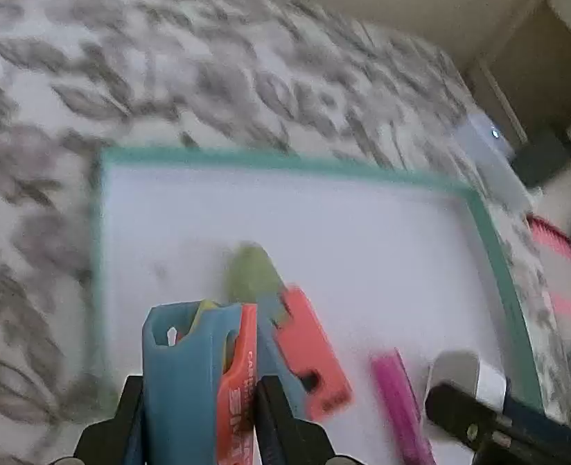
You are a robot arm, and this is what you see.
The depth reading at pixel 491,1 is 51.2 cm.
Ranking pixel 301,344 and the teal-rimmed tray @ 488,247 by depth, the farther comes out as the teal-rimmed tray @ 488,247.
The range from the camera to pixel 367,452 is 22.1 cm.
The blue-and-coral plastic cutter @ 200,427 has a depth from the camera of 8.9 cm.
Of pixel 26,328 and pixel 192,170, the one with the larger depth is pixel 192,170.
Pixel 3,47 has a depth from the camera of 25.0 cm.
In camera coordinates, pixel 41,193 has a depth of 22.1 cm.
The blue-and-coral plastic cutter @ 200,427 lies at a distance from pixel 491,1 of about 66.7 cm.
